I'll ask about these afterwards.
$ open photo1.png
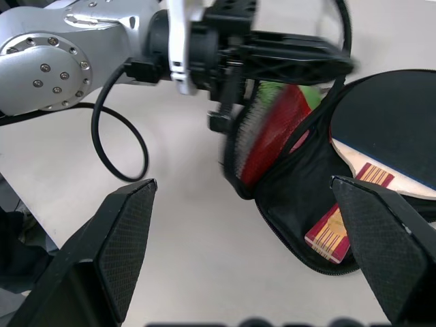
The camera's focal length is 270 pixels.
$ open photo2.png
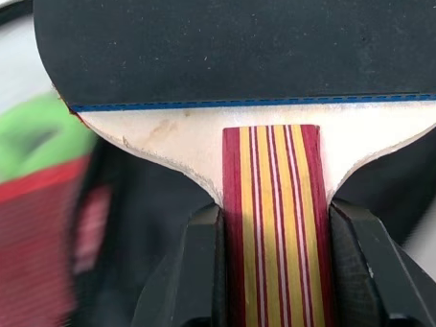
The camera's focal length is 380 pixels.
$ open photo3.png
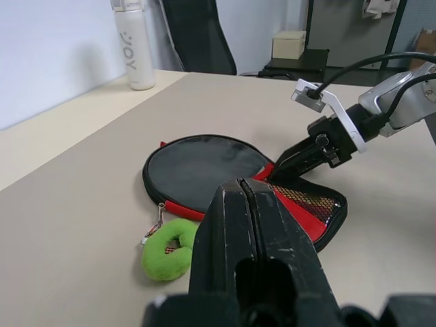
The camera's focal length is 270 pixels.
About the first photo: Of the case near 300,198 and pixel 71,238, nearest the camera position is pixel 71,238.
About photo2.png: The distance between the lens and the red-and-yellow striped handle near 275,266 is 79 millimetres.
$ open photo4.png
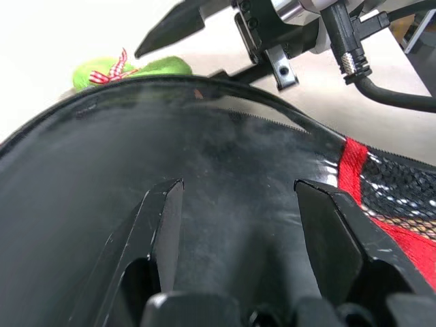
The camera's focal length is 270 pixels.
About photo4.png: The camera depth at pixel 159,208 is 73 millimetres.
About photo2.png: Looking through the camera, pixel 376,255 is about 65 millimetres away.
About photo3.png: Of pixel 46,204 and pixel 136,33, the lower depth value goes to pixel 46,204.
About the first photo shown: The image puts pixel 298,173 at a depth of 270 millimetres.
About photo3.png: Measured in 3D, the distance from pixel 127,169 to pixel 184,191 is 120 millimetres.
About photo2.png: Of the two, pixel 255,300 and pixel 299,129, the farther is pixel 299,129.
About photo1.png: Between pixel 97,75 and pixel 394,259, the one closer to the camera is pixel 394,259.
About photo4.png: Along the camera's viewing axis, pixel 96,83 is 206 millimetres out.
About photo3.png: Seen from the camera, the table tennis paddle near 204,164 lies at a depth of 394 millimetres.
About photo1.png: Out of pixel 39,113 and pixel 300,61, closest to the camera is pixel 300,61.
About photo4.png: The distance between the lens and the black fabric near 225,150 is 156 millimetres.
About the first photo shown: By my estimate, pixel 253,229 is 255 millimetres from the camera.
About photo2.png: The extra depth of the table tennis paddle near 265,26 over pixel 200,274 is 42 millimetres.
